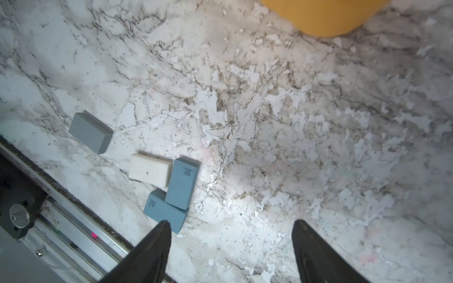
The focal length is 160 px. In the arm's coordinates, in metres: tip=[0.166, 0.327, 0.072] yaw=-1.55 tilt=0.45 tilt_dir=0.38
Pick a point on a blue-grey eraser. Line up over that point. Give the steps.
Blue-grey eraser: at (159, 210)
Where the gripper would land: (239, 191)
Offset right in the picture ≈ -0.084 m
Offset up in the picture ≈ -0.023 m
Picture right, in the arm's axes = (cos(yaw), sin(yaw)) = (cos(-1.55), sin(-1.55)) = (0.021, -1.000)
Picture up, in the arm's axes = (-sin(yaw), cos(yaw)) = (1.000, 0.021)
Move = offset right * picture right + offset up * picture up = -0.084 * (0.021, -1.000) + (-0.023) * (1.000, 0.021) = (-0.025, 0.084) m
New position = tip + move = (0.166, 0.327) + (-0.025, 0.084) = (0.141, 0.411) m
Length of the move = sqrt((-0.025)^2 + 0.084^2) = 0.088 m
Lined up before the move (within 0.02 m)? 0.088 >= 0.02, so no
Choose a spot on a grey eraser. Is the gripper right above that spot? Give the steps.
Grey eraser: at (88, 130)
Where the gripper would land: (239, 191)
Offset right in the picture ≈ -0.166 m
Offset up in the picture ≈ 0.055 m
Picture right, in the arm's axes = (cos(yaw), sin(yaw)) = (cos(-1.55), sin(-1.55)) = (0.021, -1.000)
Picture up, in the arm's axes = (-sin(yaw), cos(yaw)) = (1.000, 0.021)
Move = offset right * picture right + offset up * picture up = -0.166 * (0.021, -1.000) + 0.055 * (1.000, 0.021) = (0.052, 0.167) m
New position = tip + move = (0.166, 0.327) + (0.052, 0.167) = (0.218, 0.494) m
Length of the move = sqrt(0.052^2 + 0.167^2) = 0.175 m
Lined up (within 0.02 m)? 0.175 >= 0.02, so no
